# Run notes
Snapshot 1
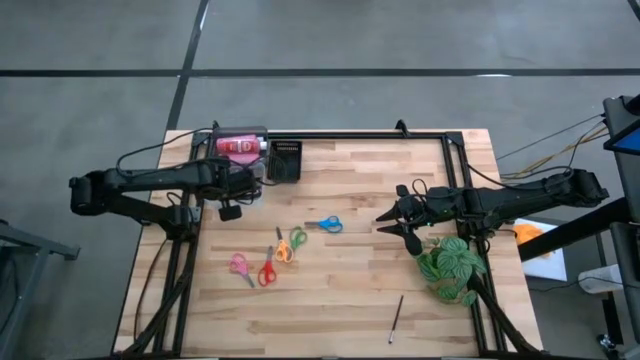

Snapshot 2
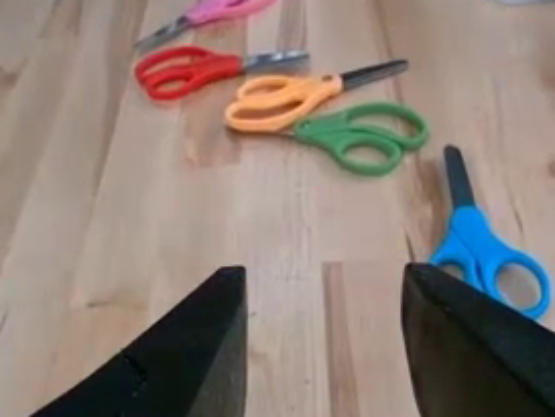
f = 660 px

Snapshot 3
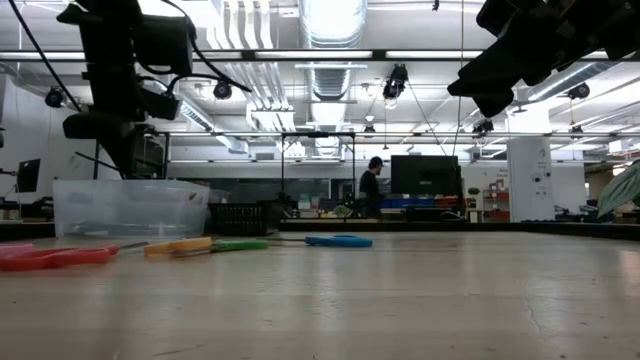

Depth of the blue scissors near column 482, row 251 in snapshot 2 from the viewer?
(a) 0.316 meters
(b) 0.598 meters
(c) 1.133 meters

a

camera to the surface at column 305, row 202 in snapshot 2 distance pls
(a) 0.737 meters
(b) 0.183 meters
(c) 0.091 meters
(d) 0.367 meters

d

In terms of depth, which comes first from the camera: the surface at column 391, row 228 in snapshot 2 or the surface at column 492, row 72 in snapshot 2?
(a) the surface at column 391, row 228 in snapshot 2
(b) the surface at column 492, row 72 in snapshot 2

a

